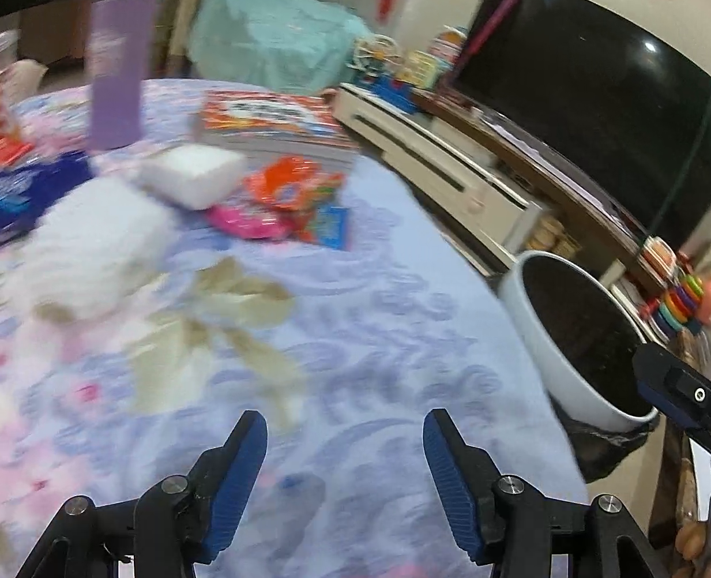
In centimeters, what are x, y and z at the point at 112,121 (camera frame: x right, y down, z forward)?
(-23.6, -17.5, 26.4)

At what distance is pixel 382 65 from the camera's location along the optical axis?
158.4 cm

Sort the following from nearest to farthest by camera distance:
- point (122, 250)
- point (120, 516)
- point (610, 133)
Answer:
point (120, 516), point (122, 250), point (610, 133)

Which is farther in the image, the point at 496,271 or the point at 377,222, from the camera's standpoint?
the point at 496,271

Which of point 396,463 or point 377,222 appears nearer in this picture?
point 396,463

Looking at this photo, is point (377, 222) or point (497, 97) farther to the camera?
point (497, 97)

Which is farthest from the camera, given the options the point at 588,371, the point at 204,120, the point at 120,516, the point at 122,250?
the point at 588,371

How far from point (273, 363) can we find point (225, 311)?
40 mm

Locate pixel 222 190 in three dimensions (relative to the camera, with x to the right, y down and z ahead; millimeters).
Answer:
(-93, -72, 235)

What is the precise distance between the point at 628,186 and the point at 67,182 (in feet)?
4.75

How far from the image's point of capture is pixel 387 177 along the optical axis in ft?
1.27

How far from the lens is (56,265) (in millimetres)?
123

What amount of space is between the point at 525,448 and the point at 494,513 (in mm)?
142

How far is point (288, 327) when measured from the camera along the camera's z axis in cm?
19.0

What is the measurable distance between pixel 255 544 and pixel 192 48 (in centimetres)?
242.1

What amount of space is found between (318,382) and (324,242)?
11.5 cm

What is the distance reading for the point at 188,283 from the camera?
187mm

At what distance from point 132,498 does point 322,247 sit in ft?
0.65

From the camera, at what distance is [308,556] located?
0.367 ft

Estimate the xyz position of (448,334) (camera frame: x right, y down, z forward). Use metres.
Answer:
(0.060, 0.028, 0.223)

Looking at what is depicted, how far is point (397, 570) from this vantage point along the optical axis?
116 millimetres

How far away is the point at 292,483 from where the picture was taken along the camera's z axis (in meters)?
0.13

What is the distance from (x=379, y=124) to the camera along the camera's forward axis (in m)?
1.53
